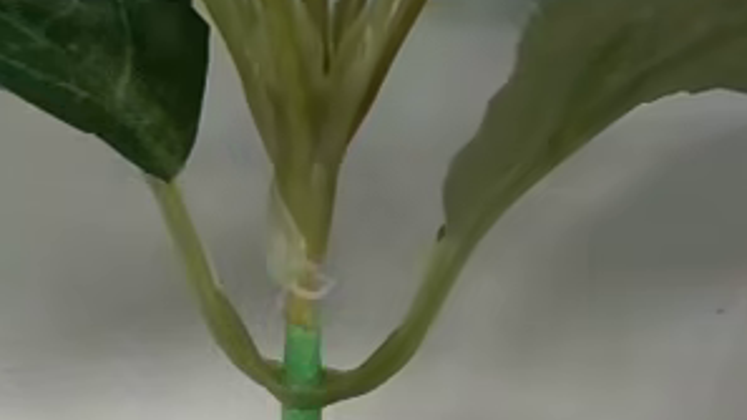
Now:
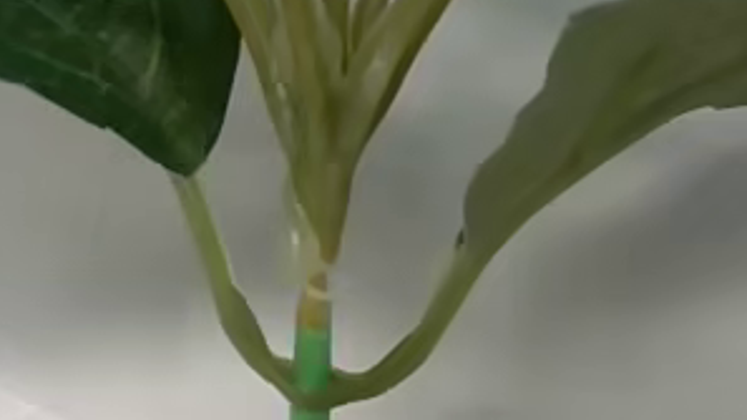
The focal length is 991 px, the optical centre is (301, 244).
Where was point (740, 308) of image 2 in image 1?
[596, 366]
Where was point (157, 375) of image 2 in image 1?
out of view
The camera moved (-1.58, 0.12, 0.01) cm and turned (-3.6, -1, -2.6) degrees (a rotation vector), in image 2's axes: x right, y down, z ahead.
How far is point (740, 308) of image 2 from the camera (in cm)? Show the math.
Match in image 1: (596, 366)
Lens distortion: small
Corrected for the turn = (596, 366) rotated by (3.6, 1, 2.6) degrees = (609, 317)
Disparity in x = 609 - 740 = -131 px
Pixels from centre = 609 - 301 = 308 px
Depth = (focal length * move right - pixels from centre * move ahead) / disparity = (991 * (-1.58) - 308 * 0.01) / (-131) = (-1565.78 - 3.08) / (-131) = -1568.86 / (-131) = 12.0 cm
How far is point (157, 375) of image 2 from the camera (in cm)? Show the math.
Match in image 1: out of view, so can't triangulate
Depth by eye ~ 12.5 cm
